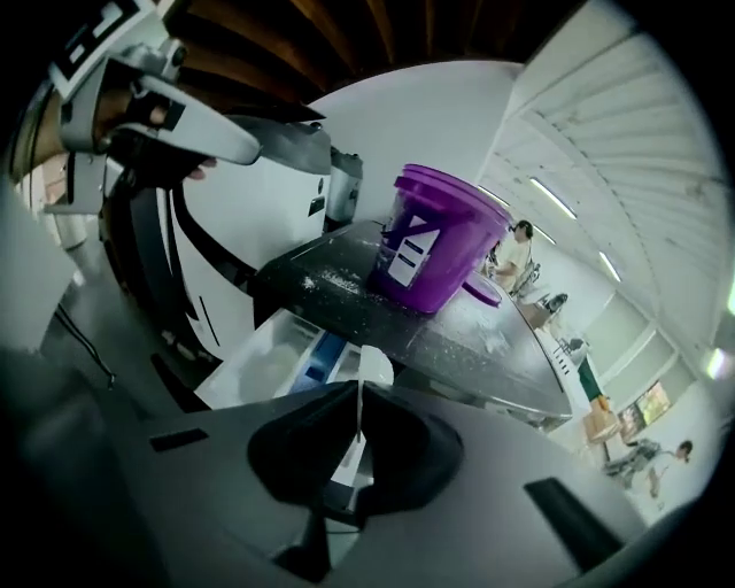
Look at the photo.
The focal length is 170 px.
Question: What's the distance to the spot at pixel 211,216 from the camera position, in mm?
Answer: Looks like 295 mm.

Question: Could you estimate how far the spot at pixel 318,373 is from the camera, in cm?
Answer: 18.5 cm, roughly.

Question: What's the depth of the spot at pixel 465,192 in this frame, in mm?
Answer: Close to 138 mm.

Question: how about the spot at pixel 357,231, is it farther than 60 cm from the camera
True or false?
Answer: false

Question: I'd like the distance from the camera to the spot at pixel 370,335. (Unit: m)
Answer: 0.174 m or so.

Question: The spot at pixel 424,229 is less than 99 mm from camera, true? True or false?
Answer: false

